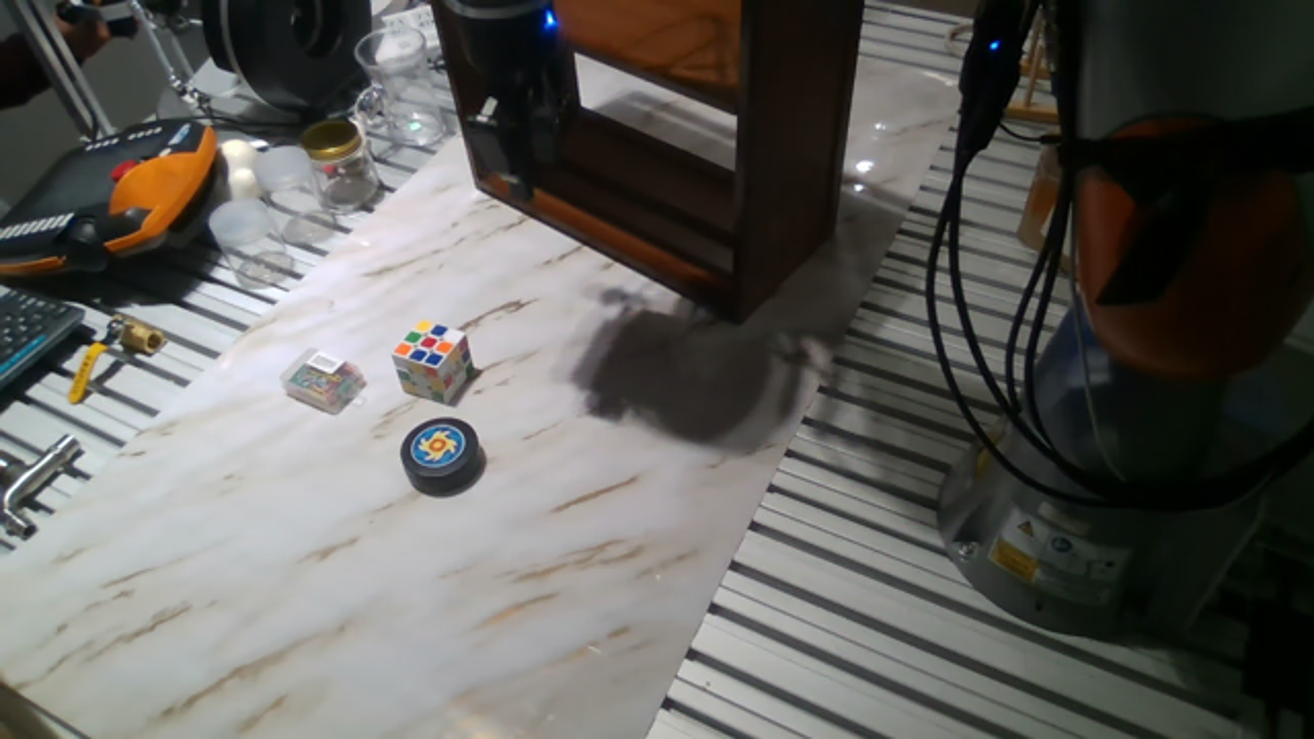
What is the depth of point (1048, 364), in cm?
69.5
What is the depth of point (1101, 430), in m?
0.66
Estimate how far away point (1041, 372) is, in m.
0.70
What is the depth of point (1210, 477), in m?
0.66
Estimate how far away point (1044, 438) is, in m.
0.69
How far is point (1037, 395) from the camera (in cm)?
69.4
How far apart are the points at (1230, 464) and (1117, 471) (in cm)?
8.8
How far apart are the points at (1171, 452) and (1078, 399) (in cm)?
6.8
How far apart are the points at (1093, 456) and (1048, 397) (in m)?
0.05
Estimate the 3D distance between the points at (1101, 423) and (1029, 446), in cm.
5.4
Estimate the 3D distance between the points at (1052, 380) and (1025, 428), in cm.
4.0
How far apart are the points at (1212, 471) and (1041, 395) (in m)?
0.12
